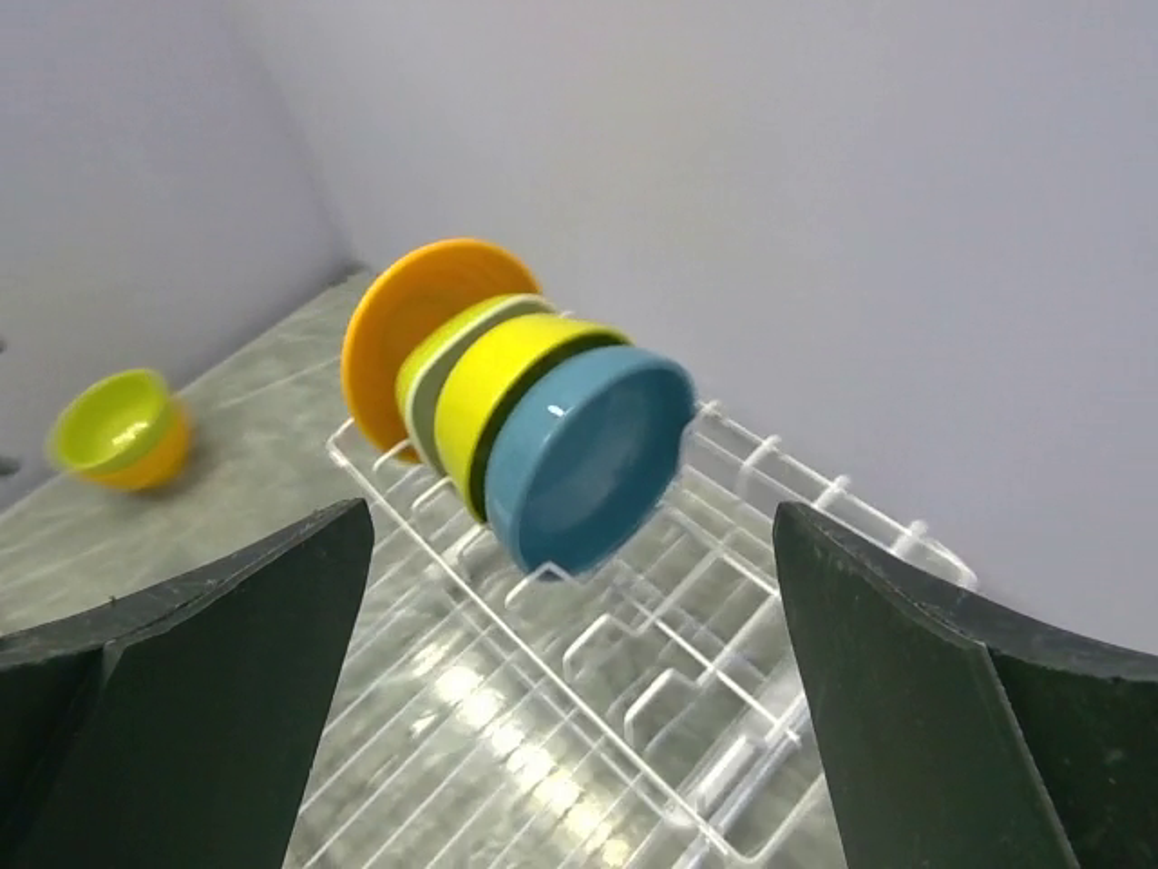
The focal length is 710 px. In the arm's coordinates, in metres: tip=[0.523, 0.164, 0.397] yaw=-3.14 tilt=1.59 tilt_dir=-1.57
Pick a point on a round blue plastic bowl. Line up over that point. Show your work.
Round blue plastic bowl: at (585, 457)
Where the gripper would land: (671, 862)
Error right in the image ≈ -0.019 m
Error up in the image ≈ 0.126 m
Image right, in the arm's axes = (cos(yaw), sin(yaw)) = (cos(-3.14), sin(-3.14)) = (-1.000, -0.002)
Image up, in the arm's axes = (-sin(yaw), cos(yaw)) = (0.002, -1.000)
Move = error right · image right + error up · image up = -0.019 · (-1.000, -0.002) + 0.126 · (0.002, -1.000) = (0.019, -0.126) m
Target = tip + move = (0.523, 0.164) + (0.019, -0.126) = (0.542, 0.038) m
Distance to move = √(0.019² + (-0.126)²) = 0.127 m
Lined up to begin with (within 0.02 m)? 0.127 ≥ 0.02, so no
